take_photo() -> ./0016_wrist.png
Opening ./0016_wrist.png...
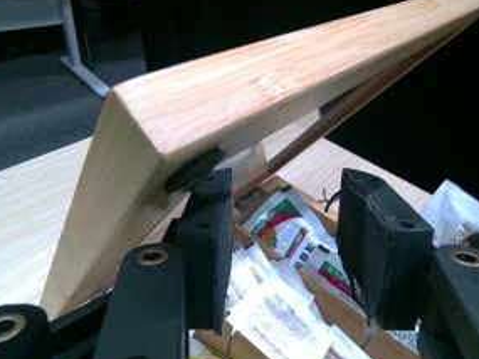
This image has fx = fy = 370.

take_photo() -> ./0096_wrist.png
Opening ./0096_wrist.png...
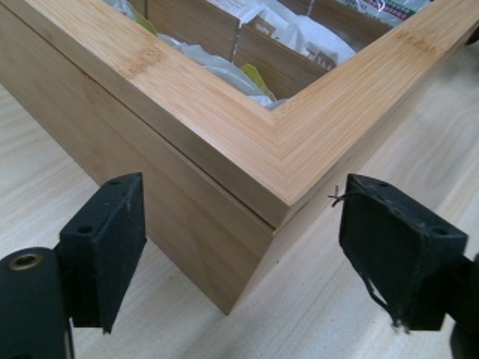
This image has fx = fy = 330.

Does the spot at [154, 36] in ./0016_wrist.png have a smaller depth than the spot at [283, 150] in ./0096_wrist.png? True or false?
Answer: false
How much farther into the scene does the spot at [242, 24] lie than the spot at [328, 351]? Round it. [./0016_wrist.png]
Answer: 32 in
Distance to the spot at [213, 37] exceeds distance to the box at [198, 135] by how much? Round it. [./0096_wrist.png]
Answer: 3 in
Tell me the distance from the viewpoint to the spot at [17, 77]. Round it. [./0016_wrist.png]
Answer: 75 in
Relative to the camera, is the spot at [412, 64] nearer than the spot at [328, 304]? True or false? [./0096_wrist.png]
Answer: true
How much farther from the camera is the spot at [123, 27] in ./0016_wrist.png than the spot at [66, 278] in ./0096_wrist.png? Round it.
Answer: 97 in
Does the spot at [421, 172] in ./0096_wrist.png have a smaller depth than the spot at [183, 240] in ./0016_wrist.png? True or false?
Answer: false
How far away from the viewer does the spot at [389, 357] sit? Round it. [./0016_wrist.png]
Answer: 10 in
